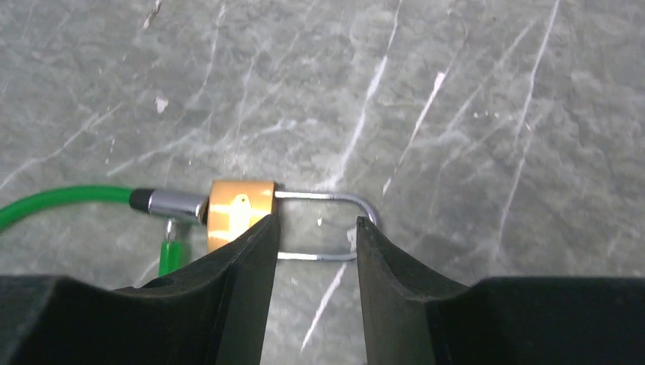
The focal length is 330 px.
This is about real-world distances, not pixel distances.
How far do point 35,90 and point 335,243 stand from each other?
278 millimetres

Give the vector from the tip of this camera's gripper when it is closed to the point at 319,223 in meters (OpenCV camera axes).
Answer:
(0.000, 0.011, 0.079)

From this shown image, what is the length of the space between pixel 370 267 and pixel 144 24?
0.275 m

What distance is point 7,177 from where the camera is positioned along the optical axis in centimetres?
26.8

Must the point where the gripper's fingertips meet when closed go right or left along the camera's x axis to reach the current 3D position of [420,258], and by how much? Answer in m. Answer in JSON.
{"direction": "right", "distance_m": 0.066}

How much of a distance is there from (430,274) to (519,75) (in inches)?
7.58

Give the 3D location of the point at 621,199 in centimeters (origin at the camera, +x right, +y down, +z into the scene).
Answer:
(18.1, 1.1, 20.2)

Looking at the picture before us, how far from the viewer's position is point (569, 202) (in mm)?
206

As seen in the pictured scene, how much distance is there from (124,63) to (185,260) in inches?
6.45

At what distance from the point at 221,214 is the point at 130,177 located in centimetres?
9.0

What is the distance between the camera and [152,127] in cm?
25.2

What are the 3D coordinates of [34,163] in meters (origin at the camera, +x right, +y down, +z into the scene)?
(-0.239, -0.014, 0.265)

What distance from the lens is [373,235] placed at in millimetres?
114

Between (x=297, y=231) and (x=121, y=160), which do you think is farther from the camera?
(x=121, y=160)

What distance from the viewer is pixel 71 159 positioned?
0.854 feet

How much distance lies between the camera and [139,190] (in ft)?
0.764

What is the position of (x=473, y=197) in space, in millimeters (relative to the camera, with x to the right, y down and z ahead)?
(95, 11, 215)

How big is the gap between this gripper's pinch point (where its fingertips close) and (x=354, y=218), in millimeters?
79

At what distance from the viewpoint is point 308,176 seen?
0.760ft

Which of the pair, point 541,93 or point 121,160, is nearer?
point 541,93

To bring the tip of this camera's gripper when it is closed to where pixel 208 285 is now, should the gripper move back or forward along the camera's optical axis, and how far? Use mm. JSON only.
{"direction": "back", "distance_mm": 79}

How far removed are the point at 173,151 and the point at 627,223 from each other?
0.308 m

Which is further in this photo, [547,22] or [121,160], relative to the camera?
[121,160]

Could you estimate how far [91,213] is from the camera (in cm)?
25.4

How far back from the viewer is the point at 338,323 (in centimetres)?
22.1
